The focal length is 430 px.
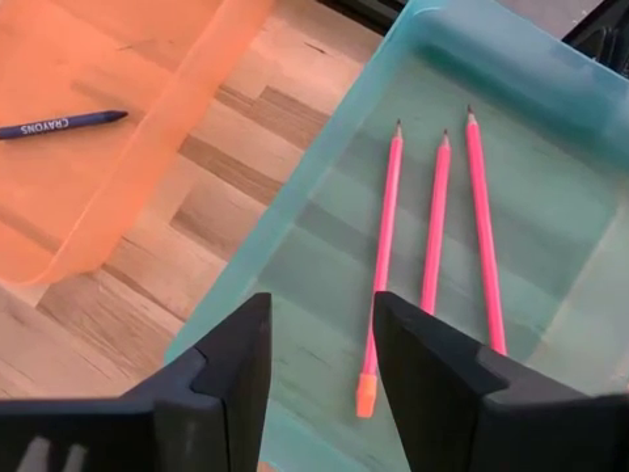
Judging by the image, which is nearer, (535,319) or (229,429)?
(229,429)

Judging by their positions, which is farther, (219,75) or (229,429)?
(219,75)

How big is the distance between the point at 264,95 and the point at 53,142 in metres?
0.15

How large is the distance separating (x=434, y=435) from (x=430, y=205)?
0.22 m

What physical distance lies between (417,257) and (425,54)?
0.443ft

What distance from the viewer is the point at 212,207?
10.83 inches

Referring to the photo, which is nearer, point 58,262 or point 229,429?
point 229,429

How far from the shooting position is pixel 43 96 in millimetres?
280

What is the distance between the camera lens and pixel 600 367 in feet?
0.89

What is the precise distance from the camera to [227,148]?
0.921 feet

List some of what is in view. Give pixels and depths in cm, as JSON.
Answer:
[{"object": "crayon", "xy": [58, 125], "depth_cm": 27.1}, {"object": "mint green bin", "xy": [541, 91], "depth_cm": 26.3}]

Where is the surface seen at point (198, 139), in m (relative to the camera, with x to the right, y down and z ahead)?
(-0.078, -0.065, 0.281)

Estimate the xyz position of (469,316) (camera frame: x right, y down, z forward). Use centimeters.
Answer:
(9.7, 5.1, 27.2)

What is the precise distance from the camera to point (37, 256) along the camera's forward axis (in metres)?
0.27

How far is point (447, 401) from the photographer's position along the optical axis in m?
0.07

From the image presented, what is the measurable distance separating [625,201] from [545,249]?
0.203ft

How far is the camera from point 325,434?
259mm

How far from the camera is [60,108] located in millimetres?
280
